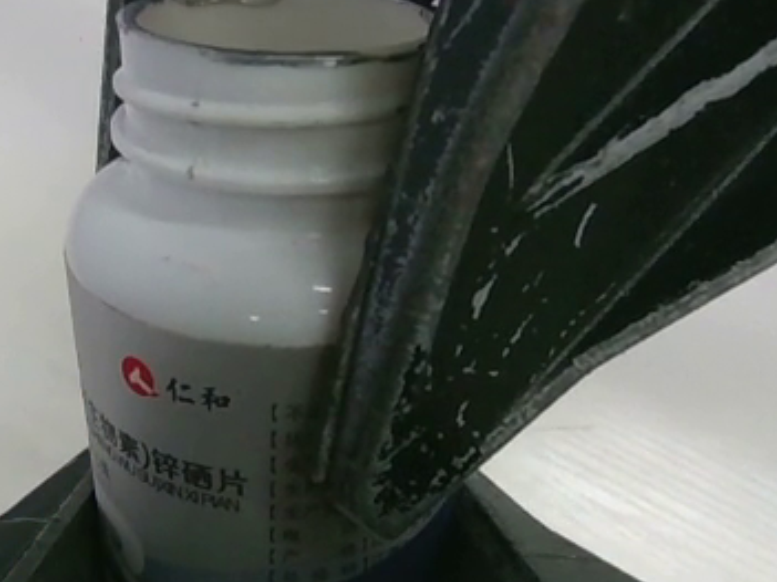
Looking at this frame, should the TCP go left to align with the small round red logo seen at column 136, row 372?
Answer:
yes
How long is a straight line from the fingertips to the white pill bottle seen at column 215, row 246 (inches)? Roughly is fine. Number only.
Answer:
3
